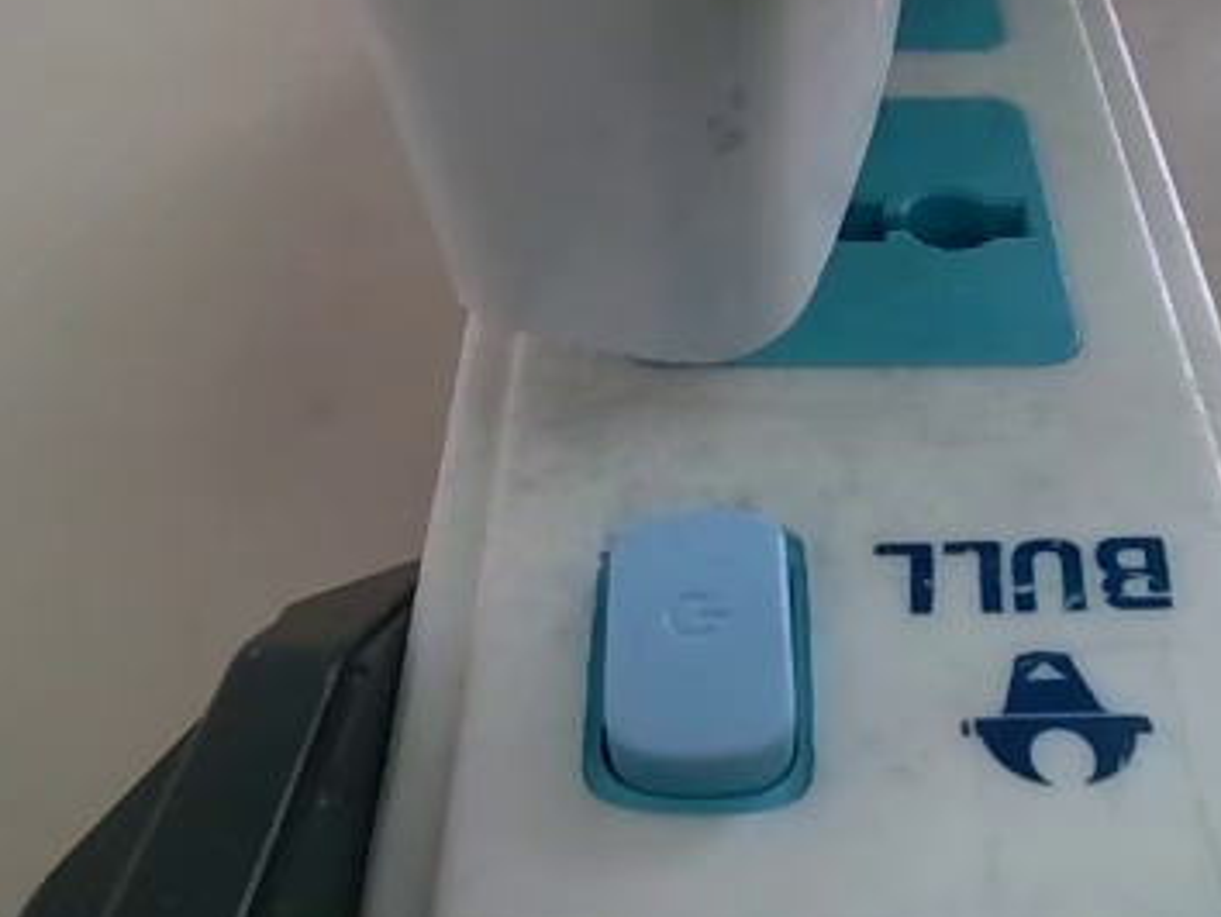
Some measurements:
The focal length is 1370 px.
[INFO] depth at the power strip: 7.5 cm
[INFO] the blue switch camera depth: 7.8 cm
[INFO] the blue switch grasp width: 1.2 cm
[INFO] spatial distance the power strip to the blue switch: 2.1 cm
